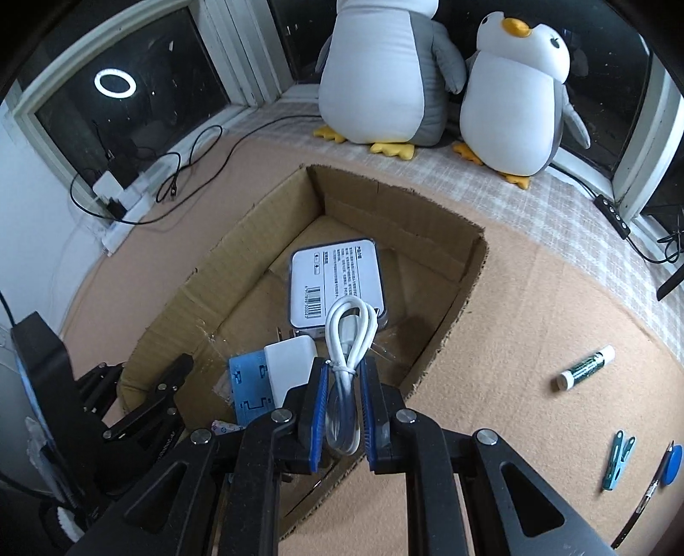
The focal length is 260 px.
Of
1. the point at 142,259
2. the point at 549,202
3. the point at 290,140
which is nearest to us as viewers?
the point at 549,202

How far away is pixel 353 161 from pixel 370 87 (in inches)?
3.99

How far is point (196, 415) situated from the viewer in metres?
0.188

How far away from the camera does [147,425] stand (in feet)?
0.418

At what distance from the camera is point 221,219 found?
298 millimetres

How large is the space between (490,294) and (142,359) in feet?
0.975

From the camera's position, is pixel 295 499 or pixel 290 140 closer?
pixel 295 499

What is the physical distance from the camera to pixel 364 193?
203 mm

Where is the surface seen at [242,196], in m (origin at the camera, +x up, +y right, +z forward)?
(0.132, -0.133, 0.310)

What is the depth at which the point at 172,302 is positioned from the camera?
6.87 inches

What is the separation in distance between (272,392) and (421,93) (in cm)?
33.5

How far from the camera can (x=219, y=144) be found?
0.410 m

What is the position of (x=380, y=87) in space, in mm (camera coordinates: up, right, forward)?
(238, 42, 229)

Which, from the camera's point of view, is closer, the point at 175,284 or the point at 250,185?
the point at 175,284

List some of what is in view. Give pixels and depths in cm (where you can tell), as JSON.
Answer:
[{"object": "blue disc", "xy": [673, 464]}, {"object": "teal clip", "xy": [616, 460]}, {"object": "box", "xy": [240, 252], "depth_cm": 20.8}, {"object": "pen", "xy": [646, 496]}, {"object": "coiled white cable", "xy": [349, 325]}, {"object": "glue stick", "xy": [588, 368]}]

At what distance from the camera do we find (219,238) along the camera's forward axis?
0.283m

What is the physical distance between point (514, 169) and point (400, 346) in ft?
0.809

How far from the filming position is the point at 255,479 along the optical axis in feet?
0.168
